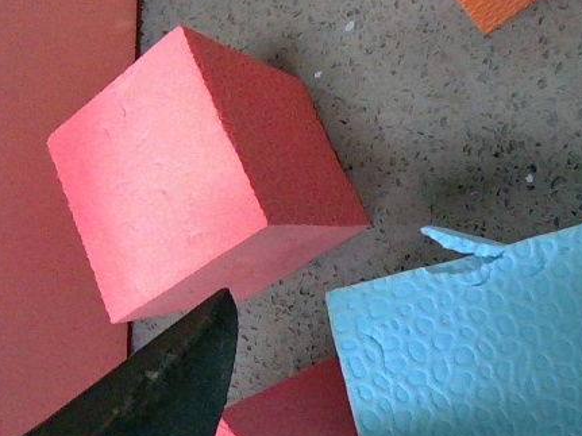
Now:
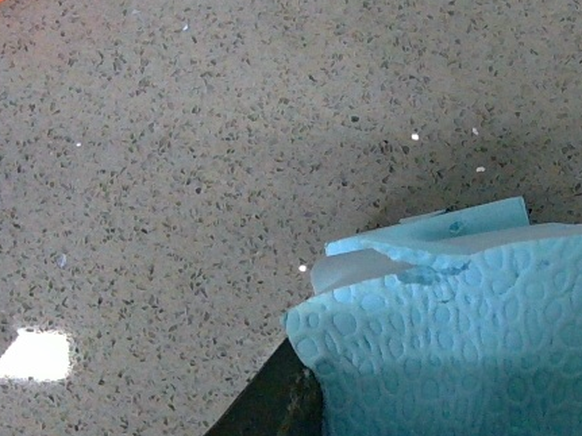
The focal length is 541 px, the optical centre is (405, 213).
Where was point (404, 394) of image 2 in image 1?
moved
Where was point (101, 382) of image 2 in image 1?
out of view
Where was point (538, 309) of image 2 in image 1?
moved
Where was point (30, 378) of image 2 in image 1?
out of view
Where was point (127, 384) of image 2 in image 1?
out of view
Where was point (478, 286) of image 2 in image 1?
moved
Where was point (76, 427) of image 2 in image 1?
out of view
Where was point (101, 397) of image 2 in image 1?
out of view
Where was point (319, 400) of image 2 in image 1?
on the gripper
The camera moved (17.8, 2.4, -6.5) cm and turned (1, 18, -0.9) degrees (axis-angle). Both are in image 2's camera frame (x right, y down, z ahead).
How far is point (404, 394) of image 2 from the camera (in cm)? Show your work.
Match in image 1: it moved, so can't triangulate
Depth by eye: about 7.7 cm
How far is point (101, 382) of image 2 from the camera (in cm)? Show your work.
Match in image 1: out of view, so can't triangulate
Depth by eye: about 22.0 cm
